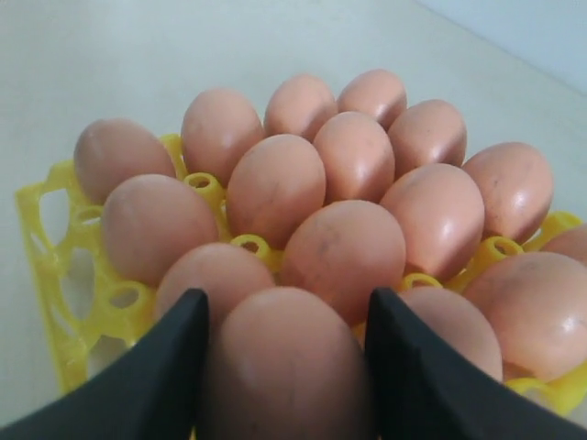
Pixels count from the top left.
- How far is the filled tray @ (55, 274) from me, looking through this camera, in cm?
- 19.3 cm or so.
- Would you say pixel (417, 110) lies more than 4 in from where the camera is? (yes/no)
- Yes.
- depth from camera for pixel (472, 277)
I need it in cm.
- The depth is 17.8 cm.
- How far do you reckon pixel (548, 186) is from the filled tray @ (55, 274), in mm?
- Estimated: 214 mm.
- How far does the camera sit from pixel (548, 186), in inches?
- I'd say 7.7 in.
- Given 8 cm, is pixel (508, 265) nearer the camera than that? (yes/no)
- No.
